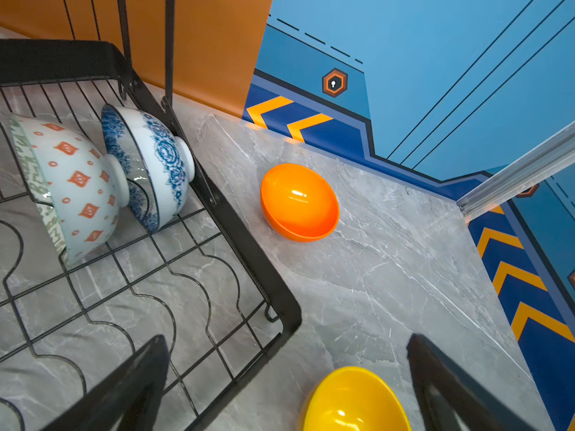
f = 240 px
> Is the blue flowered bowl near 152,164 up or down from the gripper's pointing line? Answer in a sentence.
It's up.
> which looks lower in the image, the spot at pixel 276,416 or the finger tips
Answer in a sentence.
In the image, the spot at pixel 276,416 appears lower than the finger tips.
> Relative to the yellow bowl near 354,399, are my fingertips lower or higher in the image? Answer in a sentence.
In the image, the fingertips appear higher than the yellow bowl near 354,399.
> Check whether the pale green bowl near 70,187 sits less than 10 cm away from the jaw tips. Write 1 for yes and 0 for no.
0
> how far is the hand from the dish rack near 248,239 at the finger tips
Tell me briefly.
16.4 cm in a straight line.
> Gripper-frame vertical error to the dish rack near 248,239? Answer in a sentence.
Move 5.3 cm down.
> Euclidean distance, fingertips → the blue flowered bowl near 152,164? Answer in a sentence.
It measures 17.5 cm.
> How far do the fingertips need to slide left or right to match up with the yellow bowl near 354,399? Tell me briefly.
6.8 cm right, approximately.
